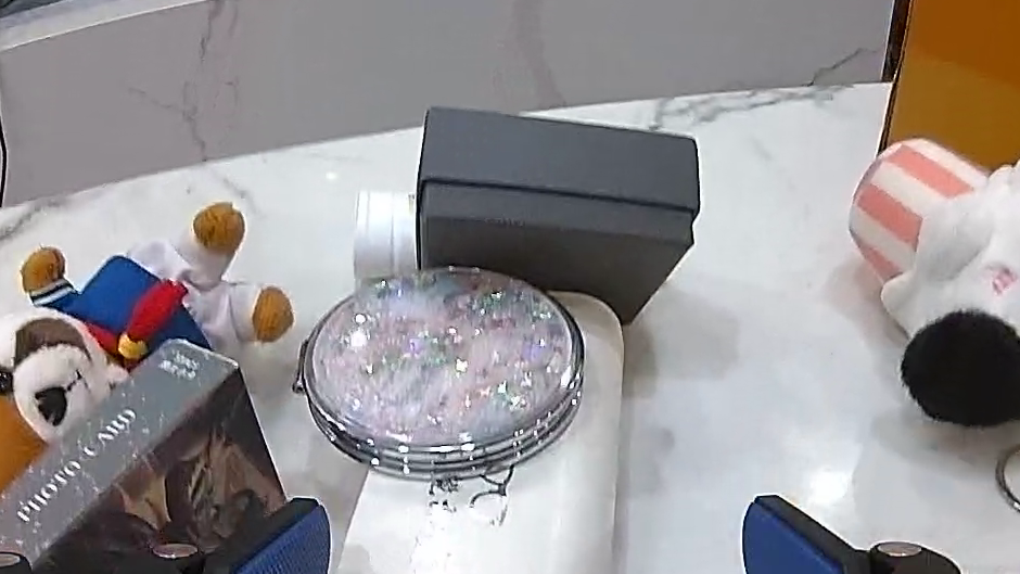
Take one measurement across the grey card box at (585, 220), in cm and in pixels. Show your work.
Actual size ≈ 7.5 cm
Edges: (417, 199), (692, 234)
Size in the image = √((692 - 417)² + (234 - 199)²) = 277 px
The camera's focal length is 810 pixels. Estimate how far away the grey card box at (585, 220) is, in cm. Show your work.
Distance from the camera = focal length · actual size / size in the image = 810 · 7.5 / 277 = 21.9 cm
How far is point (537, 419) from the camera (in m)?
0.196
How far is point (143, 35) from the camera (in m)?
1.036
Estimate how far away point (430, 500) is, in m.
0.187
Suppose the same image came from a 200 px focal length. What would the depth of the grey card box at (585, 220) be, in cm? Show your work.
Distance from the camera = focal length · actual size / size in the image = 200 · 7.5 / 277 = 5.4 cm
